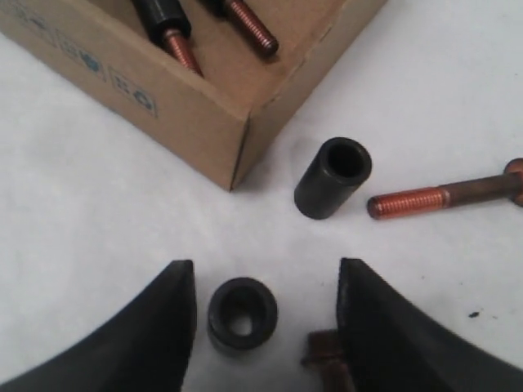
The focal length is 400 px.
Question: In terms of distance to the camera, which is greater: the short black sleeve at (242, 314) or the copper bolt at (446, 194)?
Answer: copper bolt

